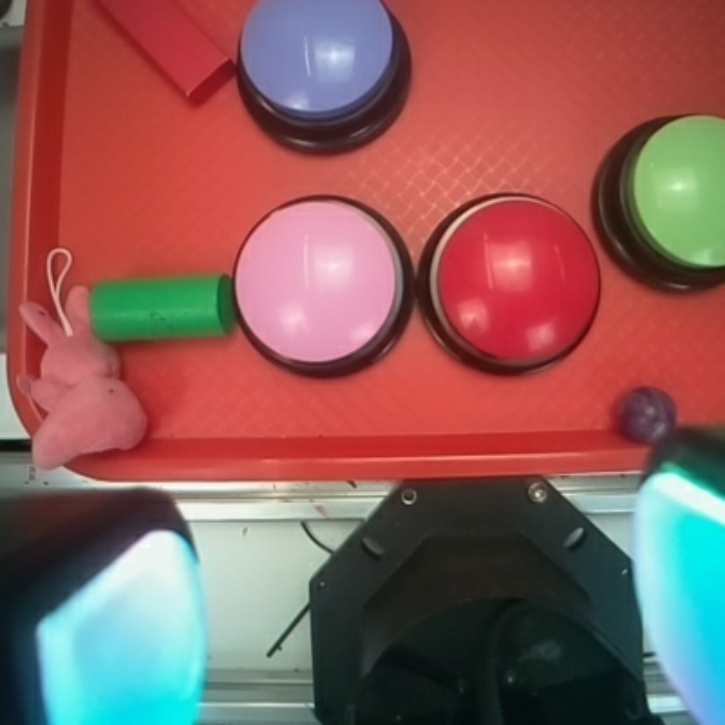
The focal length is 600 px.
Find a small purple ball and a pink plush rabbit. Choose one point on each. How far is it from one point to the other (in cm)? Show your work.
Small purple ball: at (648, 407), depth ≈ 28.1 cm
Pink plush rabbit: at (82, 389), depth ≈ 25.1 cm
Difference in the image plane ≈ 25.4 cm
Depth difference = 28.1 − 25.1 = 3.0 cm
Total distance = √(difference in the image plane² + depth difference²) = √(25.4² + 3.0²) = 25.6 cm
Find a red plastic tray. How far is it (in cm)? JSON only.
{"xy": [601, 13], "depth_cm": 30.9}
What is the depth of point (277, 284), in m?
0.26
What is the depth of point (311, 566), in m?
0.28
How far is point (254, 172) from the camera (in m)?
0.29
